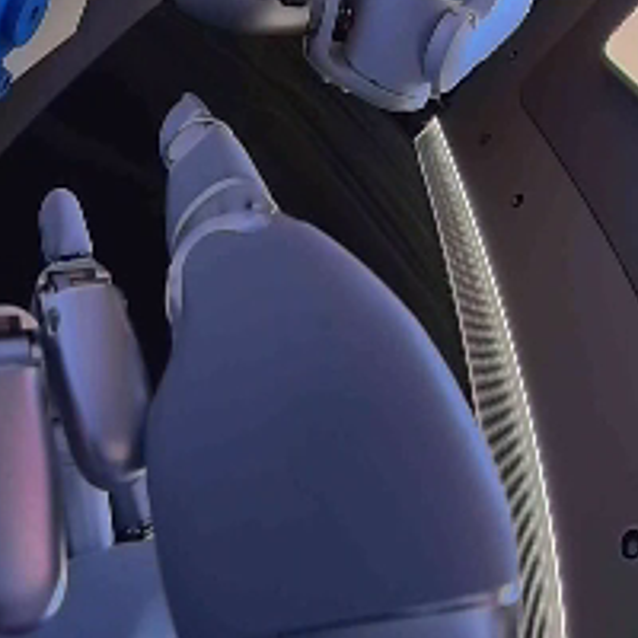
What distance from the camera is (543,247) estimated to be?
1.715 metres

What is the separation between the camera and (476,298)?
1.849 m

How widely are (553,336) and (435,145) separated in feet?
4.258

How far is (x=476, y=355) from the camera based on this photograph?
1724 millimetres

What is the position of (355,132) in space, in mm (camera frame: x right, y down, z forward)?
(201, -714, 2037)

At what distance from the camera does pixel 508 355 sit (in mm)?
1627

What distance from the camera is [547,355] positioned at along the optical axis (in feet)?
4.967

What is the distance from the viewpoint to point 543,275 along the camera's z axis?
1.665 meters

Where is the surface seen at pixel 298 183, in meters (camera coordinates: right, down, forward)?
(-0.060, -0.360, 1.409)

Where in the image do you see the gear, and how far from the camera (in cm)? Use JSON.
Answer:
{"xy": [7, 11], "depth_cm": 15.3}

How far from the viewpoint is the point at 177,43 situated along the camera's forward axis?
3.781 feet

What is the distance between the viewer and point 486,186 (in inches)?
82.49

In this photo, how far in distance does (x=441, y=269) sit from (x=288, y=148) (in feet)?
3.224
